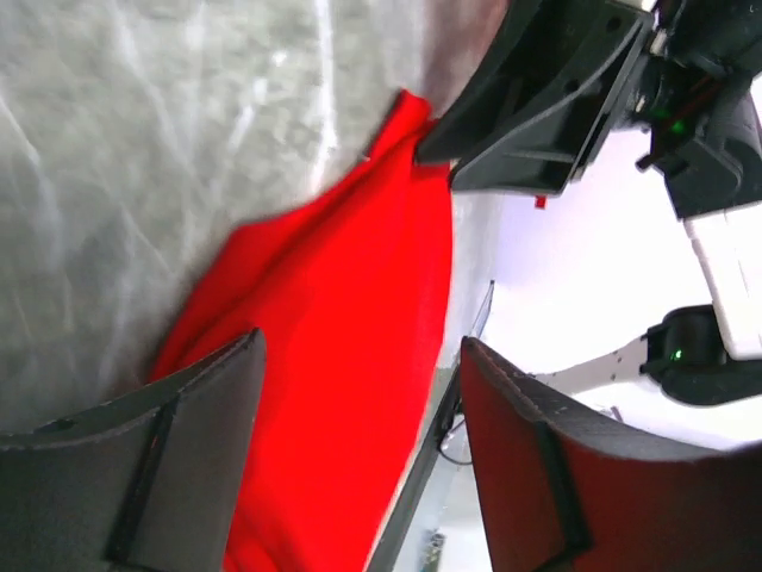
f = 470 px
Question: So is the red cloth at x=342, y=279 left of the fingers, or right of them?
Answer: left

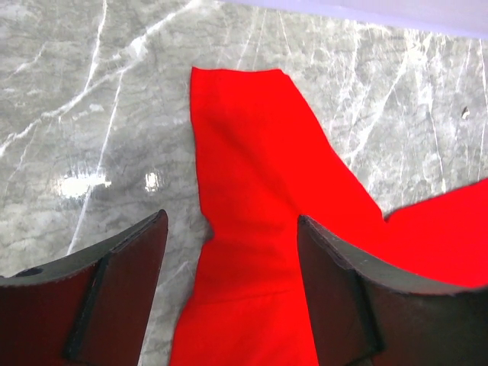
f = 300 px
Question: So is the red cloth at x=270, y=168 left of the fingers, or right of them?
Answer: right

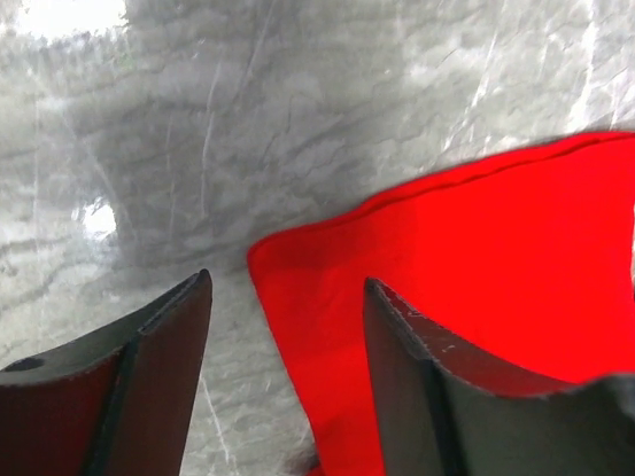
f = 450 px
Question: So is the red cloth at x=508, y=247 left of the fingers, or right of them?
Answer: right

